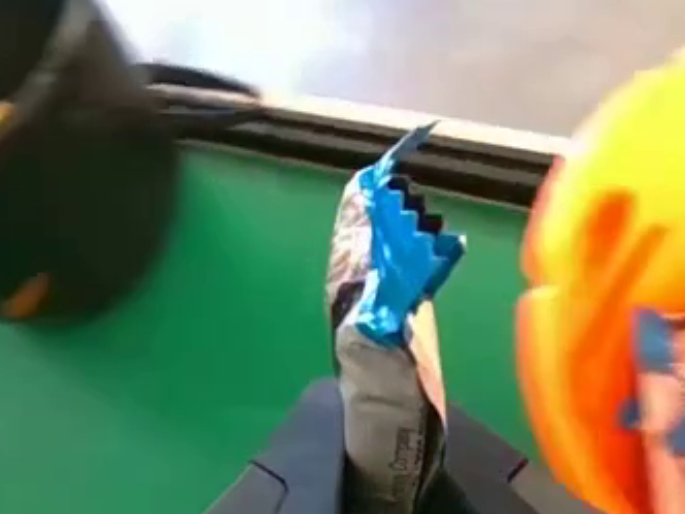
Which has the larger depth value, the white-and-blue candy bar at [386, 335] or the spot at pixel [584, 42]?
The farther one is the spot at pixel [584, 42].
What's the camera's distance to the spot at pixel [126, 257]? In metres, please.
Looks like 0.330 metres.
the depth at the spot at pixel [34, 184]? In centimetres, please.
That's 26.3 centimetres.
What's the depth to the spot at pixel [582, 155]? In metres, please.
The camera is 0.179 metres from the spot at pixel [582, 155].
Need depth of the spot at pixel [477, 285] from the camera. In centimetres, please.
Roughly 31.0 centimetres.
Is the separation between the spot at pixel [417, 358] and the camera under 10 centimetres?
yes
